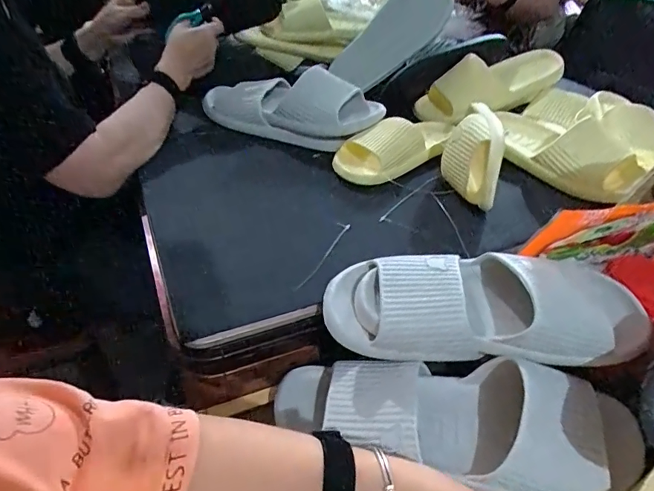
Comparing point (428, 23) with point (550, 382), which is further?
point (428, 23)

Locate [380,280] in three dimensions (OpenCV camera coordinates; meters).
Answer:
(0.051, 0.034, 0.421)

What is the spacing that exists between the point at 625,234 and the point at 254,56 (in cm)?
70.5

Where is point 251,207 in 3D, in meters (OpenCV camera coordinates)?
(-0.100, -0.051, 0.580)

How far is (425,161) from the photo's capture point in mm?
656

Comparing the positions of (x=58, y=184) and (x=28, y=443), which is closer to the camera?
(x=28, y=443)

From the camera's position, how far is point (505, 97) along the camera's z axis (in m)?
0.774

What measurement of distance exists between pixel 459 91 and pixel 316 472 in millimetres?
697

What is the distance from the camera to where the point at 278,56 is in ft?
2.896

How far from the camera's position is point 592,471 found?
359 mm

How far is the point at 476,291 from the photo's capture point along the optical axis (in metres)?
0.438

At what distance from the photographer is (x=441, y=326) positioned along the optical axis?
39.5 centimetres

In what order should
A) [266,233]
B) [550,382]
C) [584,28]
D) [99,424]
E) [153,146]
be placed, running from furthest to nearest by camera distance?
1. [584,28]
2. [153,146]
3. [266,233]
4. [550,382]
5. [99,424]

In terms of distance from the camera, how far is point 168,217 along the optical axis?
0.581m

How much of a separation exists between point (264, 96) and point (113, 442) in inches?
24.18

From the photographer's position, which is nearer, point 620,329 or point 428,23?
point 620,329

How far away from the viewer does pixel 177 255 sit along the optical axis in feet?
1.864

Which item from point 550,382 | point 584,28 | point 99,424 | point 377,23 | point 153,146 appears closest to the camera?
point 99,424

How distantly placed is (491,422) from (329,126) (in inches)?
18.32

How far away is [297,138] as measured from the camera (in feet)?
2.265

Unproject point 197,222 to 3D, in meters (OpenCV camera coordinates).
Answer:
(-0.172, -0.031, 0.582)

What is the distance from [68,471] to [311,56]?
860 mm

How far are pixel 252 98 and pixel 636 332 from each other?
24.33 inches
